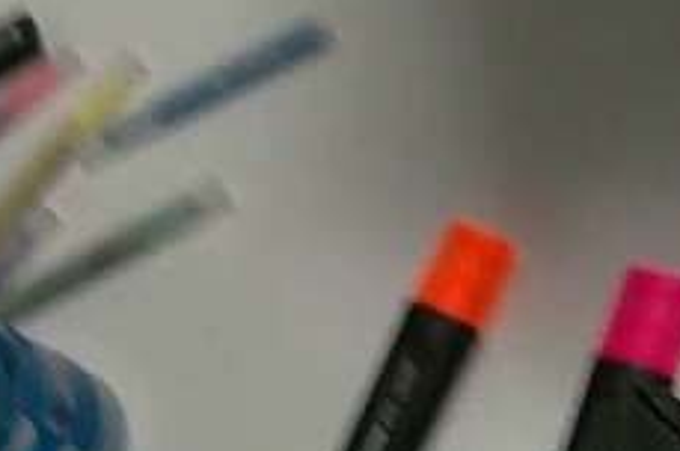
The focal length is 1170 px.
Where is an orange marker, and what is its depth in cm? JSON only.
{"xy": [455, 298], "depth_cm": 39.8}
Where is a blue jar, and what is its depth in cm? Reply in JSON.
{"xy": [54, 416], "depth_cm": 39.8}
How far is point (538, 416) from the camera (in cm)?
39.0
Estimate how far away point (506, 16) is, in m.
0.446
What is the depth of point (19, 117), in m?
0.510
